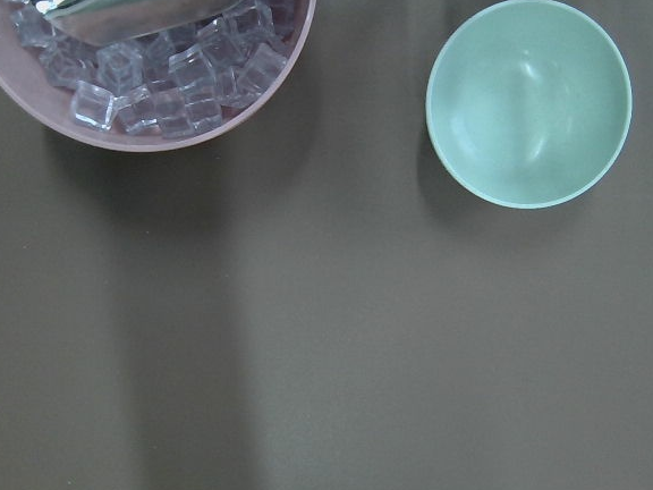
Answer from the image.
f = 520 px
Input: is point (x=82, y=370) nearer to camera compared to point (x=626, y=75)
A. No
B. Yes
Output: A
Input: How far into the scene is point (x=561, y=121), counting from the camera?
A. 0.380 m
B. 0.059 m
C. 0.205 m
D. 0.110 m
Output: A
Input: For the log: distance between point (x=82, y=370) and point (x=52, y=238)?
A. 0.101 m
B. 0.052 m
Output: A
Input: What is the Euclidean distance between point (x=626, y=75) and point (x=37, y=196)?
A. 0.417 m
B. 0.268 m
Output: A
